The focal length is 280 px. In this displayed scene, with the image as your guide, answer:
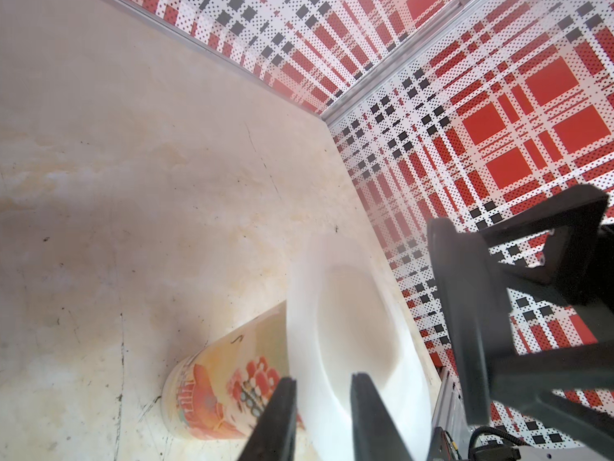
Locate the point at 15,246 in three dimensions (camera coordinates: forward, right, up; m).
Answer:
(0.198, -0.194, -0.010)

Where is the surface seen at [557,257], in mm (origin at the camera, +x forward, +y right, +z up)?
(151, 144, -15)

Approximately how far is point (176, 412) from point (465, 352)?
7.90 inches

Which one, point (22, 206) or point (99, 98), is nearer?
point (22, 206)

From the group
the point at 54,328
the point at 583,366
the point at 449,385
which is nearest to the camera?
the point at 583,366

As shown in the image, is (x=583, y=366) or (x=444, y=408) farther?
(x=444, y=408)

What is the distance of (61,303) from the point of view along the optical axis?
202mm

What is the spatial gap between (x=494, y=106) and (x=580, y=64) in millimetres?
162

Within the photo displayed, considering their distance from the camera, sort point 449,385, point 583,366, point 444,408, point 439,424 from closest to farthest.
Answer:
point 583,366 < point 439,424 < point 444,408 < point 449,385

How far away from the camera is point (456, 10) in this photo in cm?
64.9

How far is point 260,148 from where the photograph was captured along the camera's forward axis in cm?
48.0

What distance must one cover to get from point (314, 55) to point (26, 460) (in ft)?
2.353

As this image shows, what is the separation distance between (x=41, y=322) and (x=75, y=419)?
6.2 centimetres

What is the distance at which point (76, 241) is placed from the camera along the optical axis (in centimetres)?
22.5

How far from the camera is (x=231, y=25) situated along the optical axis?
20.43 inches

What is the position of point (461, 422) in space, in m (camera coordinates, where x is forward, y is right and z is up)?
(0.637, 0.370, -0.427)

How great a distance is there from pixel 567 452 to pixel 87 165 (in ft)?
1.975

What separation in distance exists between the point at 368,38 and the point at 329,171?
0.310 m

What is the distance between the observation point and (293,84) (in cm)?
70.4

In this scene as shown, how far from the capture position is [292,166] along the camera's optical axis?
21.18 inches

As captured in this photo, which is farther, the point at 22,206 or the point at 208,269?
the point at 208,269

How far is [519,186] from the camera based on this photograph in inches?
24.23

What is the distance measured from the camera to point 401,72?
2.467ft
